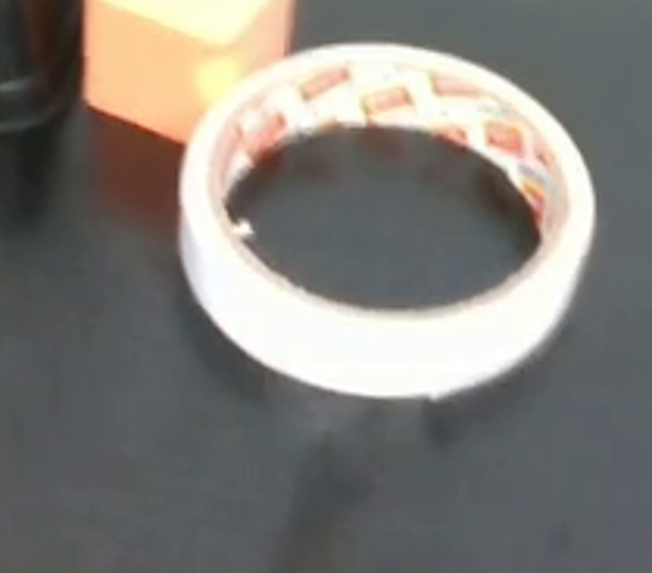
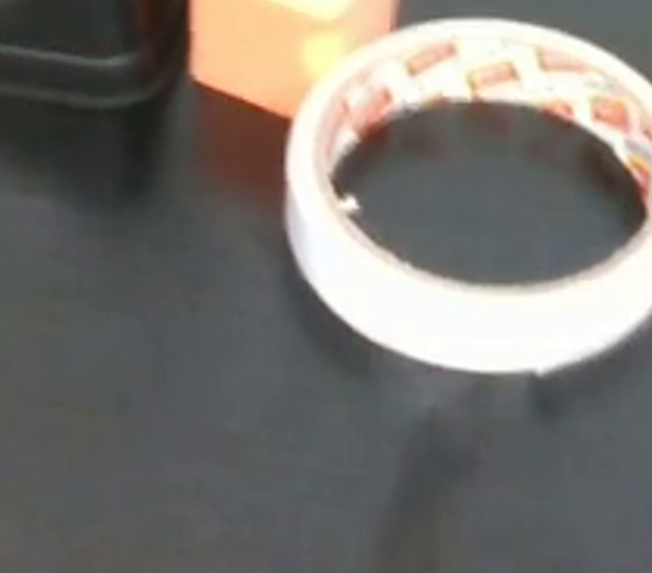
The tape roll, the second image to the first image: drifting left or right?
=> left
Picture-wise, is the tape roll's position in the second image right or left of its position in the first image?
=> right
